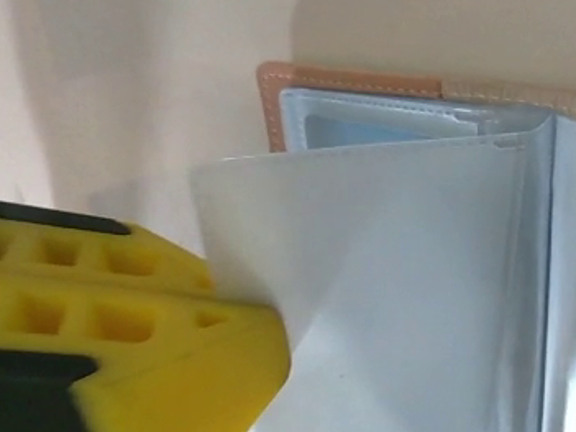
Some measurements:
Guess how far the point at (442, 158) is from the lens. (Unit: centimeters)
10.5 centimeters
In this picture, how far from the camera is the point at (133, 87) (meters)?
0.246 meters
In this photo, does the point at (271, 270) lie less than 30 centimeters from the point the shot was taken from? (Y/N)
Y
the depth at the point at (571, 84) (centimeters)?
10.4 centimeters
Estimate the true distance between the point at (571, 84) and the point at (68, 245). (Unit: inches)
3.7 inches
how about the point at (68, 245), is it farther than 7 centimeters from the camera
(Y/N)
Y
